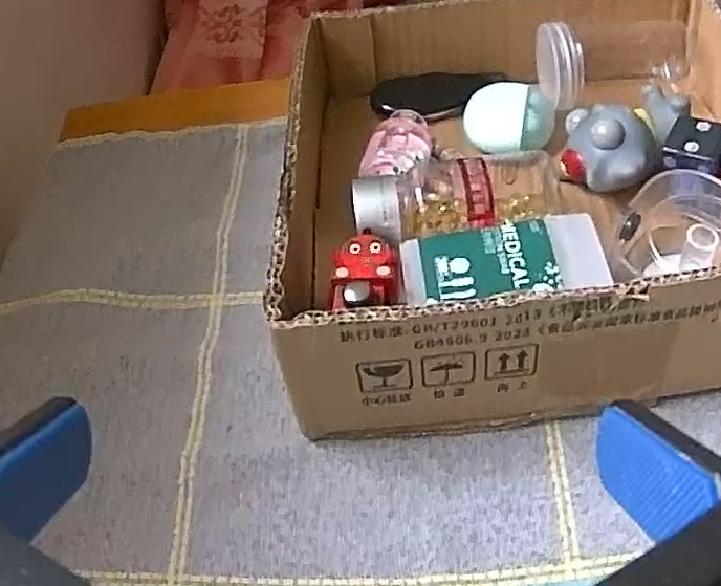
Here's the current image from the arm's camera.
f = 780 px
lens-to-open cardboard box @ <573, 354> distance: 29.1 centimeters
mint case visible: yes
